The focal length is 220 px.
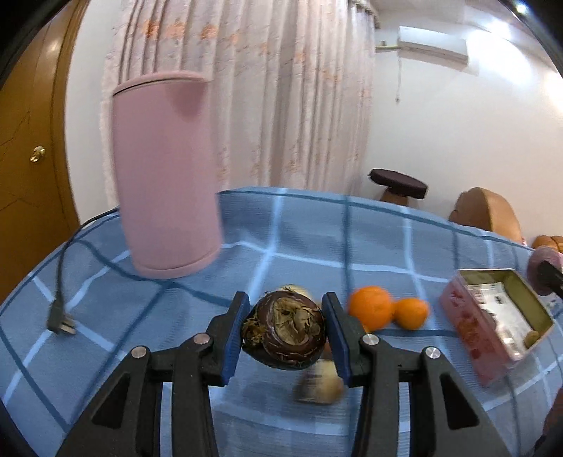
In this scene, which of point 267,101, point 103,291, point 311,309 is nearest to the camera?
point 311,309

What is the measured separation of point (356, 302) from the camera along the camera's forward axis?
0.189m

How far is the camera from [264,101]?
0.999 metres

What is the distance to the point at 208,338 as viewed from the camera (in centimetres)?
7.5

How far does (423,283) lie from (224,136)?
99.7cm

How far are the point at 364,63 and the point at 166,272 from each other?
245.9 centimetres

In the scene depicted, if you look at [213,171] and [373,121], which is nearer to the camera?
[213,171]

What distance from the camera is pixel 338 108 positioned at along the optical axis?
5.198 feet

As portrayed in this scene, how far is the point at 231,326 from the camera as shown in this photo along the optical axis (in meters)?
0.086

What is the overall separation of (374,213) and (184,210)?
0.267m

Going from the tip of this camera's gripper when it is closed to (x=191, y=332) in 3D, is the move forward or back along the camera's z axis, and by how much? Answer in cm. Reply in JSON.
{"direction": "forward", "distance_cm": 4.0}

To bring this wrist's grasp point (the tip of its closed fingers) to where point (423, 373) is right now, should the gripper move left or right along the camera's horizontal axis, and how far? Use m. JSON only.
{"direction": "right", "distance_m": 0.050}

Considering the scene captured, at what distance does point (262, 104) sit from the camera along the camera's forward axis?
37.91 inches

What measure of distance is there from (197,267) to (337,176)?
198.7cm

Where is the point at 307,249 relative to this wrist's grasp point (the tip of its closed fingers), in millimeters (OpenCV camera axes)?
(33, -25, 171)

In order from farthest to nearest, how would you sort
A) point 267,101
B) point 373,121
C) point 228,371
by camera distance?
point 373,121
point 267,101
point 228,371

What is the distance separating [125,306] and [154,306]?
36mm

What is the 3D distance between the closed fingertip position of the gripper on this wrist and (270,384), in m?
0.075

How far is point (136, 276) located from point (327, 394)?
0.243 metres

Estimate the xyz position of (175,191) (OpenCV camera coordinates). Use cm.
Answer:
(-11.0, -5.1, 19.7)

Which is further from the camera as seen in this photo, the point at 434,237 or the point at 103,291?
the point at 434,237

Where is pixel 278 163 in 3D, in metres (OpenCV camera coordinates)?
(-0.032, -0.492, 1.303)

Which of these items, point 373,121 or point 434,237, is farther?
point 373,121

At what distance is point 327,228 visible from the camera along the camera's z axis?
0.309 m

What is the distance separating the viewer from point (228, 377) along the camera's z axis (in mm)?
67

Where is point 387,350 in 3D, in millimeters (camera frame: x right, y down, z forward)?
(39, 41, 68)

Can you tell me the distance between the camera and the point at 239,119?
3.149 ft
